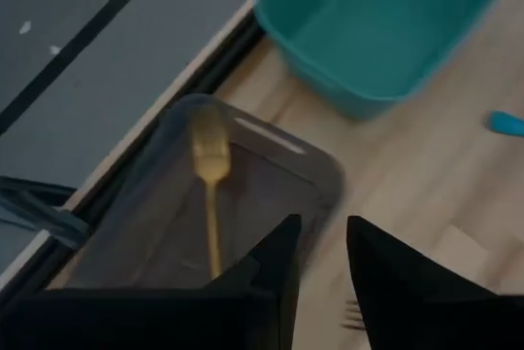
Would 'it's to the left of the teal-handled fork at 505,122' be a correct hint for locating the gold fork at 209,141 in this photo? -> Yes.
If a scanner moves across this frame right to left, which of the teal-handled fork at 505,122 or the gold fork at 209,141 gets scanned earlier? -> The teal-handled fork.
